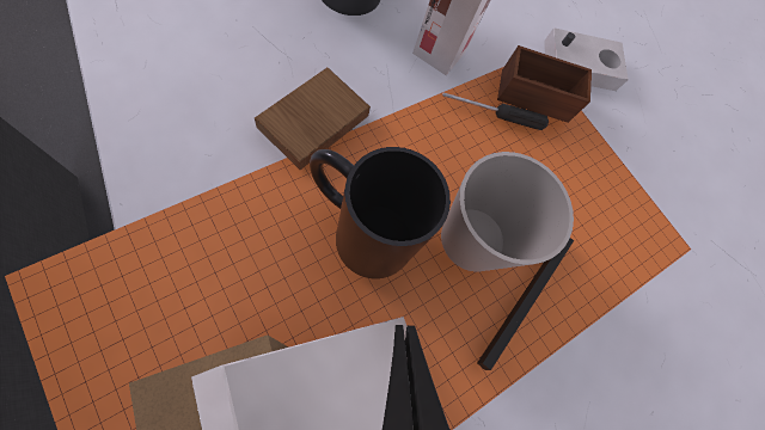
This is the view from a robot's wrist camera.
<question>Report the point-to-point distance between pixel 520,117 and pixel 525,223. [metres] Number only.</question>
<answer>0.124</answer>
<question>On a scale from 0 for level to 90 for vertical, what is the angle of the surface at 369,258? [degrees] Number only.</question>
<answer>90</answer>
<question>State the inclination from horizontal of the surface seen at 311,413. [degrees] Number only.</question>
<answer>64</answer>
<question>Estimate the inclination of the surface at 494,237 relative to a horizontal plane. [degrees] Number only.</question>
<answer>0</answer>
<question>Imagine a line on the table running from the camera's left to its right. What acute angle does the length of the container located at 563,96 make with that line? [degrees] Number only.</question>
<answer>14</answer>
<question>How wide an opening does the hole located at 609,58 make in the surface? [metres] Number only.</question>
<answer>0.026</answer>
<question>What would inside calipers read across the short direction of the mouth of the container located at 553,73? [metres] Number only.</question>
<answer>0.035</answer>
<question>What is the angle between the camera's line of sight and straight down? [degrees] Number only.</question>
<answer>22</answer>
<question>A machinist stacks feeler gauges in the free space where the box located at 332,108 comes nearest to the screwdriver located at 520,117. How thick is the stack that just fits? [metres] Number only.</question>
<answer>0.077</answer>
